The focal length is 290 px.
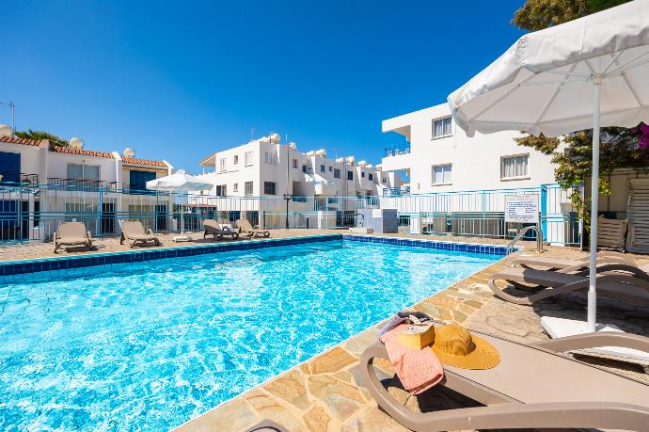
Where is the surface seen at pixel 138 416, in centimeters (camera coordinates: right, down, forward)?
(-164, 177, 259)

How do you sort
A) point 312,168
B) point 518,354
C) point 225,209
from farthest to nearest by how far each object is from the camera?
point 312,168 → point 225,209 → point 518,354

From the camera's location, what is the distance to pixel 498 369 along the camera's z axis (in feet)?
6.05

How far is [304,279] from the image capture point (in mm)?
7406

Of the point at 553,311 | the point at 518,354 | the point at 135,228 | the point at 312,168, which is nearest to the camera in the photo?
the point at 518,354

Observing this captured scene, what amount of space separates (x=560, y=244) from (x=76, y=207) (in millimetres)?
25495

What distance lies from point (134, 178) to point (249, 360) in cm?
2503

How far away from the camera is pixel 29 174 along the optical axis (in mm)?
18062

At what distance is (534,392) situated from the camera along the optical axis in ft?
5.25

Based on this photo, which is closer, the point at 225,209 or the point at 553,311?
the point at 553,311

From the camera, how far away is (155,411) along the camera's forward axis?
2.66 meters

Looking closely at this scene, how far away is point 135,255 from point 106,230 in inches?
454

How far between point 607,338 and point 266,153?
30.1 meters

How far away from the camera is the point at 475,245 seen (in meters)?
10.7

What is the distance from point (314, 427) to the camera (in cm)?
191

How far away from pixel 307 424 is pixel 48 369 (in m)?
3.31

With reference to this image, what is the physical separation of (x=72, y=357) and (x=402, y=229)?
754 inches

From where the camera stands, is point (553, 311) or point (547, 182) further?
point (547, 182)

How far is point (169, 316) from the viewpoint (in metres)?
4.84

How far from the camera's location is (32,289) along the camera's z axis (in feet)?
21.2

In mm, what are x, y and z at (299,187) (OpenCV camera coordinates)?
(-2948, -3337, 34656)

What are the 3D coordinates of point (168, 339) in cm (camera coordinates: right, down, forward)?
(-215, 170, 404)

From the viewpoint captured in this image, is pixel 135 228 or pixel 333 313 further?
pixel 135 228
